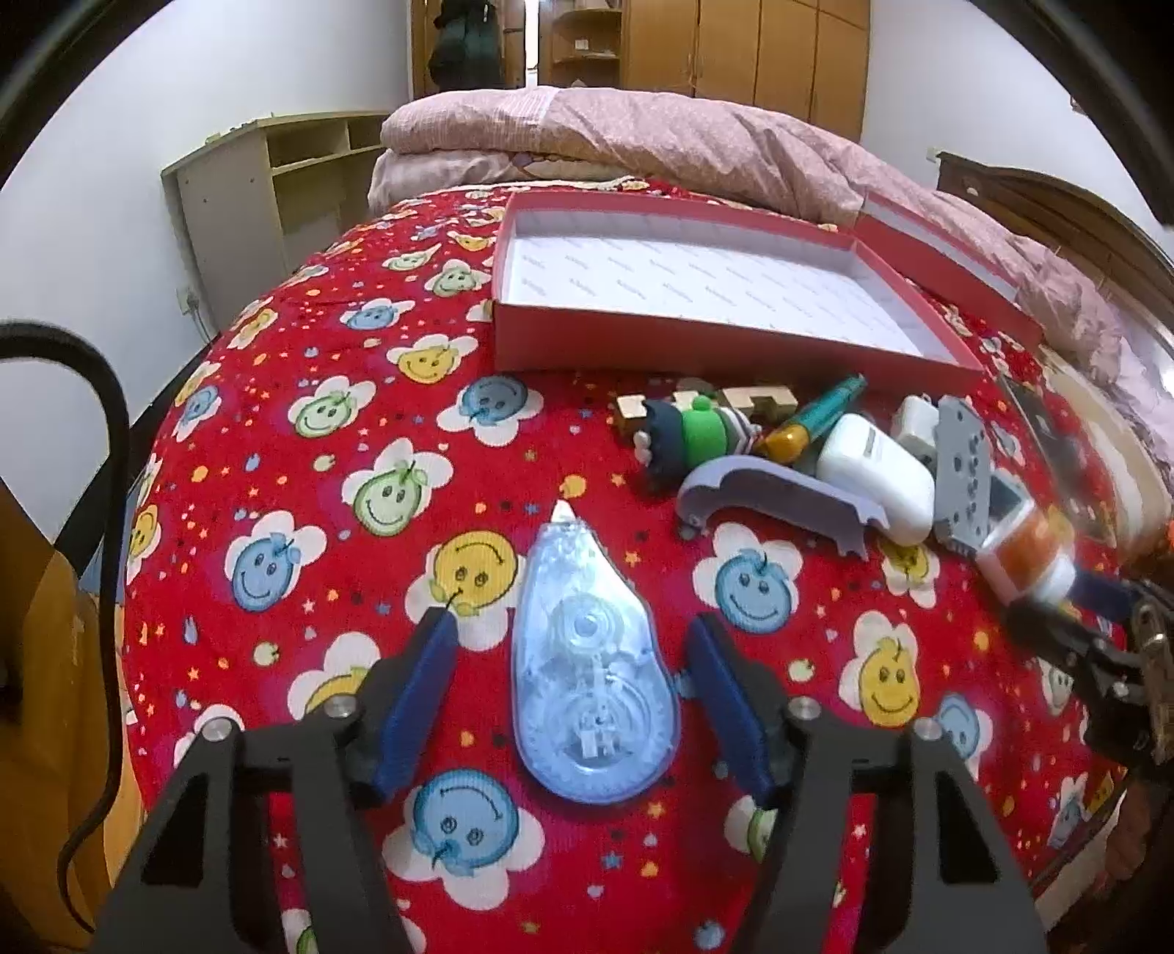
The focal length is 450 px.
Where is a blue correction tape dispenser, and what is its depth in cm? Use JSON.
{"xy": [596, 710], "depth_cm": 10.2}
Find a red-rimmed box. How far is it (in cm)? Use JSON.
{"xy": [601, 279], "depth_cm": 23.6}
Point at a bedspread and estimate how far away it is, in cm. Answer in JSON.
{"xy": [348, 468], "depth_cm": 15.4}
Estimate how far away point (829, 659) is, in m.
0.116
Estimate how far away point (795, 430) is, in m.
0.145
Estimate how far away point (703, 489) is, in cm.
13.6
